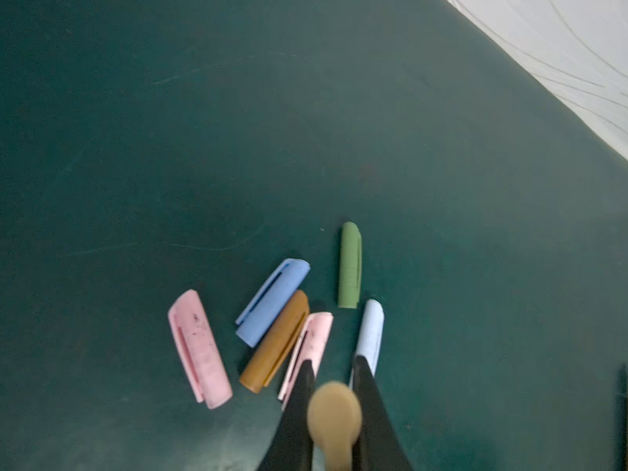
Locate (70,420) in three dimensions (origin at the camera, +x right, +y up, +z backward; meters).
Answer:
(-0.113, -0.081, -0.133)

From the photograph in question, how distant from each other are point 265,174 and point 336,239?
7.0cm

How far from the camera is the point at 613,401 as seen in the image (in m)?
0.29

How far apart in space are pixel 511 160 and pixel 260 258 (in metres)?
0.33

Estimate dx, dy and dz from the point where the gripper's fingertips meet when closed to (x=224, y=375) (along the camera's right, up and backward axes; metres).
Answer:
(-0.053, -0.024, -0.055)

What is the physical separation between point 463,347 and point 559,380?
13.5cm

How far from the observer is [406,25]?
0.29 meters

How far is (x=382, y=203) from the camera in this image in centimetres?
22.7

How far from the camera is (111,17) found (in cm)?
17.7

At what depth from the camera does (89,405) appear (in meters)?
0.14

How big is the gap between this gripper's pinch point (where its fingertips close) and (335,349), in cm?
9.3

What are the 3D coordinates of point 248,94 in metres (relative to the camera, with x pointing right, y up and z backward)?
(-0.050, 0.101, -0.202)

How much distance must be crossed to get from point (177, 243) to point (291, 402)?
0.399ft

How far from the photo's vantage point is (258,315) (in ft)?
0.53

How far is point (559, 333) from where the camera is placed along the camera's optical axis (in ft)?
0.91

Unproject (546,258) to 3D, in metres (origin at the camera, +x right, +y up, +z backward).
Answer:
(0.276, -0.025, -0.299)

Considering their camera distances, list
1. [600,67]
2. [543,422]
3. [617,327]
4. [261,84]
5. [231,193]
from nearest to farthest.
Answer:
[231,193], [261,84], [543,422], [617,327], [600,67]

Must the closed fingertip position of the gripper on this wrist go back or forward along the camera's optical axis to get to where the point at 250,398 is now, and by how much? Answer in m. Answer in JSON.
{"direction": "forward", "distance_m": 0.064}

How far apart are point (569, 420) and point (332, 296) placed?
11.07 inches

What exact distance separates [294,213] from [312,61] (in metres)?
0.14

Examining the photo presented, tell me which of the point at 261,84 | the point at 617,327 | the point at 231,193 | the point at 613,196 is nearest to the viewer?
the point at 231,193

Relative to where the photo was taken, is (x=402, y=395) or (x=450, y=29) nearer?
(x=402, y=395)

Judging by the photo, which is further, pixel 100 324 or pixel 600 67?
pixel 600 67

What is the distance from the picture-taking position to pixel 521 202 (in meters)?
0.30

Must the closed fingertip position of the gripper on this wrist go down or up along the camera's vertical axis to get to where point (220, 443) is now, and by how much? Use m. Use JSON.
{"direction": "down", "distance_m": 0.058}

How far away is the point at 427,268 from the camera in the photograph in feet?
0.75

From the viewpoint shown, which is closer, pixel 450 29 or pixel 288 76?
pixel 288 76
